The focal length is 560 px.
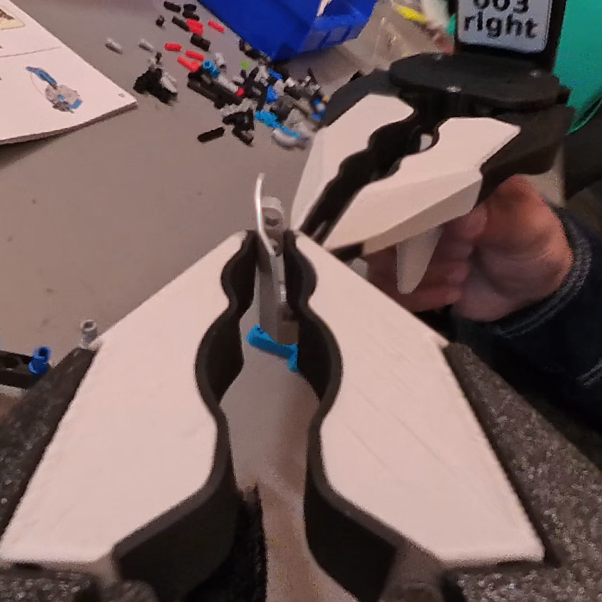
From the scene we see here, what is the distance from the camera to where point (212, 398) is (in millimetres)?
87

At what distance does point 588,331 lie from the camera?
340 mm

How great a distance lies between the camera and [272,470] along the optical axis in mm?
230

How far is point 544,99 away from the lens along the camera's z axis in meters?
0.220

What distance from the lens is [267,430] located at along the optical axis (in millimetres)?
242

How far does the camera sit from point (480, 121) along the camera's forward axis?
0.213 metres

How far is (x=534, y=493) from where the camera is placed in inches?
2.85

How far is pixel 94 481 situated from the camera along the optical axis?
7.1 cm
